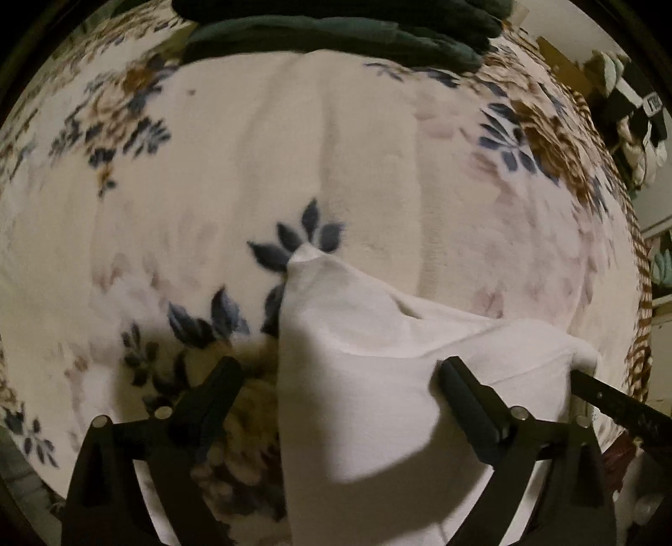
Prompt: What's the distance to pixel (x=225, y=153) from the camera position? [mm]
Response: 119 millimeters

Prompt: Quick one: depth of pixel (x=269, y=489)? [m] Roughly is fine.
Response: 0.11 meters

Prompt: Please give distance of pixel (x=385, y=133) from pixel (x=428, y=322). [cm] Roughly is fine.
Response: 11 centimeters

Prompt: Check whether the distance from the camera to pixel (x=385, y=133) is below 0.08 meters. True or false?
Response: false

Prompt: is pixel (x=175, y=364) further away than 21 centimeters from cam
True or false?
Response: false

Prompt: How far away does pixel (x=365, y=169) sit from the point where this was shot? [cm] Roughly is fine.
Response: 13 centimeters

